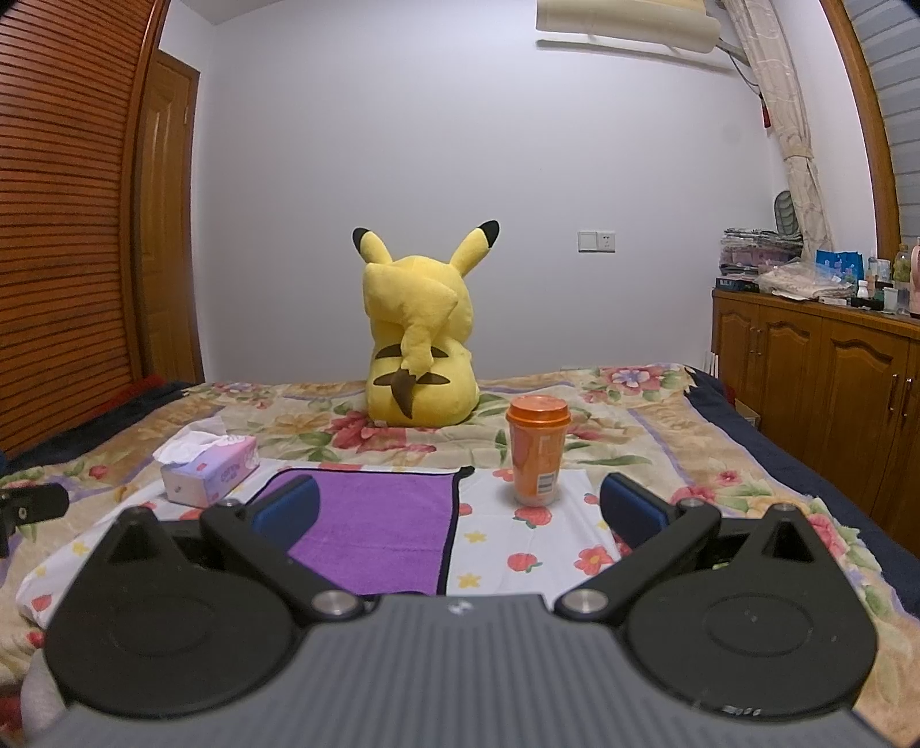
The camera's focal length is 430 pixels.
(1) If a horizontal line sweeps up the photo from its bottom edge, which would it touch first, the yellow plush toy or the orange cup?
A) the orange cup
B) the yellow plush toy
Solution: A
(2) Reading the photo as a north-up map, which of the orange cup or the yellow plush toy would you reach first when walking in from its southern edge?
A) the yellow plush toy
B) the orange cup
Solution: B
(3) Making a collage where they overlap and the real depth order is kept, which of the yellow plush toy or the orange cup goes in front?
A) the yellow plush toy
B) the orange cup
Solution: B
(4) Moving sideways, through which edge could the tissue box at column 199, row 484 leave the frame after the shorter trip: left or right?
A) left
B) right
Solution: A
